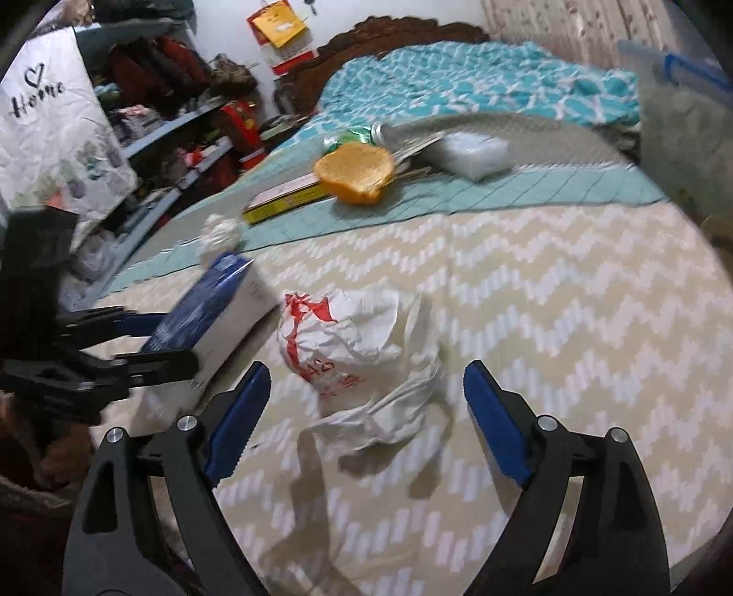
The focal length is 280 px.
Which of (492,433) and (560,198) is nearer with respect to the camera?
(492,433)

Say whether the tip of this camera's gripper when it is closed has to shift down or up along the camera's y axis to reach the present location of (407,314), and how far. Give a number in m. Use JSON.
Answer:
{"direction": "up", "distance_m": 0.028}

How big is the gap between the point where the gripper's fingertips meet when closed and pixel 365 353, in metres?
0.029

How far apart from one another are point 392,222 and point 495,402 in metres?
0.195

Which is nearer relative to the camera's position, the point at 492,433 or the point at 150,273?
the point at 492,433

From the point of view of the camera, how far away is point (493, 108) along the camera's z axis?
0.418 metres

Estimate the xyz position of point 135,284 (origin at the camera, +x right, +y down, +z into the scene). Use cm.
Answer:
(-44.2, -1.9, 41.0)

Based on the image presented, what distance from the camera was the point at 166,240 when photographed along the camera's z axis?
1.778ft

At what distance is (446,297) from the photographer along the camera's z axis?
16.7 centimetres

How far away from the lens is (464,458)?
103 mm

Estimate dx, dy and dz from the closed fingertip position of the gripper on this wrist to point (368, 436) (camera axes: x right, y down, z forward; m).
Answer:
(0.000, 0.022, -0.023)

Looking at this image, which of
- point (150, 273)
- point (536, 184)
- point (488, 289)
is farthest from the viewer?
point (150, 273)

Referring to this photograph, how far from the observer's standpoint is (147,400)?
13.9 cm

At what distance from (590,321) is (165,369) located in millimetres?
236

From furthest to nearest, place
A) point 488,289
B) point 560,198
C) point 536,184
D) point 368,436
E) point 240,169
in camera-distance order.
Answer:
point 240,169 > point 536,184 > point 560,198 > point 488,289 > point 368,436

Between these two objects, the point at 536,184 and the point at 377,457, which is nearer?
the point at 377,457

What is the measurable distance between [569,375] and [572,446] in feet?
0.226

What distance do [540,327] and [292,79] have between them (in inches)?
98.00

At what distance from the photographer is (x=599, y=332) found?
0.374ft

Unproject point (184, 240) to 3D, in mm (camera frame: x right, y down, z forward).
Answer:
(-344, -103, 452)

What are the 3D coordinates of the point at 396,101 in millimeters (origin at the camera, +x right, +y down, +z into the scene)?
(111, -689, 835)

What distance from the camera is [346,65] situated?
1.524 meters

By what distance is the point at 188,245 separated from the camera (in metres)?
0.412

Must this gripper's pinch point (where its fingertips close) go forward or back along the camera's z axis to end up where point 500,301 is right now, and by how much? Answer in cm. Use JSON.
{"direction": "forward", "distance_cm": 2.3}

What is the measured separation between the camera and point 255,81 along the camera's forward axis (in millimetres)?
1663

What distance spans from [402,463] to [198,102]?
2312mm

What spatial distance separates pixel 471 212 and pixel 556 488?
220 mm
